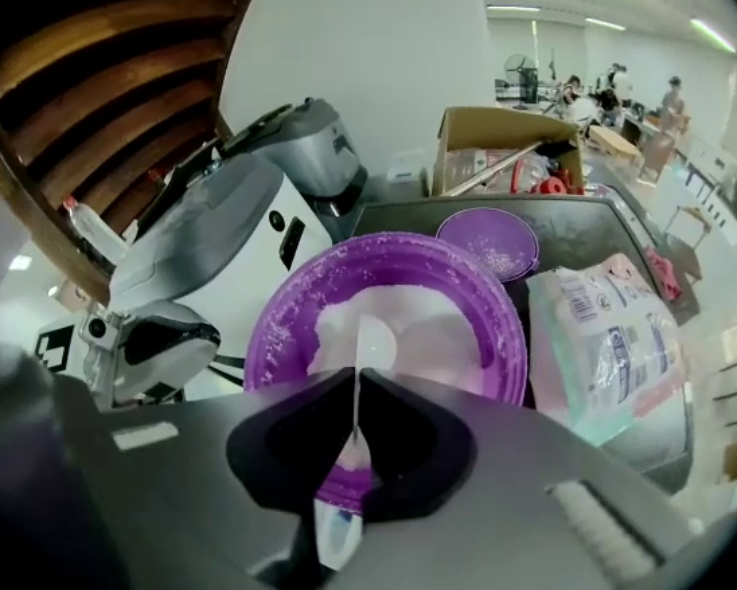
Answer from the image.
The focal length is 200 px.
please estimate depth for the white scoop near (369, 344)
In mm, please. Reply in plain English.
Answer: Looks like 123mm.
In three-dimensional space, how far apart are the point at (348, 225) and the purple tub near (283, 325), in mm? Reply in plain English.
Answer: 880mm or so.
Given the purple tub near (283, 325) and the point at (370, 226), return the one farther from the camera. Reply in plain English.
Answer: The point at (370, 226) is further away.
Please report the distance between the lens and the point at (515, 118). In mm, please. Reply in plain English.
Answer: Looks like 476mm.
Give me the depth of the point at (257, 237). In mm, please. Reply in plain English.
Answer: Roughly 367mm from the viewpoint.
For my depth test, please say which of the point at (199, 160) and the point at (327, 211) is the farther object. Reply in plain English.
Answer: The point at (327, 211) lies farther out.
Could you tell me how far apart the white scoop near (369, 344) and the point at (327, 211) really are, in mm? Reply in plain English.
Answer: Somewhere around 871mm.
